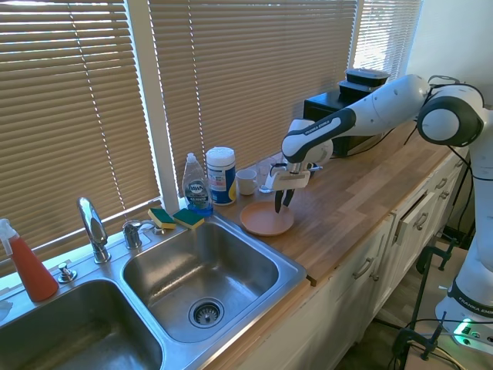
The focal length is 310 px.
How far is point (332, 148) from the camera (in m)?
0.989
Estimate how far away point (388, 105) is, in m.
0.756
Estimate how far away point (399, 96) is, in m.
0.736
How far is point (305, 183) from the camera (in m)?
1.173
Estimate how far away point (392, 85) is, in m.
0.756
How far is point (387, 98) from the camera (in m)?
0.756
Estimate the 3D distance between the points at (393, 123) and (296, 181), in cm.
42.3
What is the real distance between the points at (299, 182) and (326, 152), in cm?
20.0
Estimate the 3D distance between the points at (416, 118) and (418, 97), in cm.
5.9
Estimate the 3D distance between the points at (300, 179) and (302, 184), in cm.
2.8
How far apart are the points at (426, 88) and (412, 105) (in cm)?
4.6
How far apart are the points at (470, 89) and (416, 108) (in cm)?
11.0
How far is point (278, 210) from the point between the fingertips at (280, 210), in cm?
3.0
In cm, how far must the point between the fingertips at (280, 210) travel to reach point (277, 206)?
4.0
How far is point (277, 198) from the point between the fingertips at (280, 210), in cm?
6.8
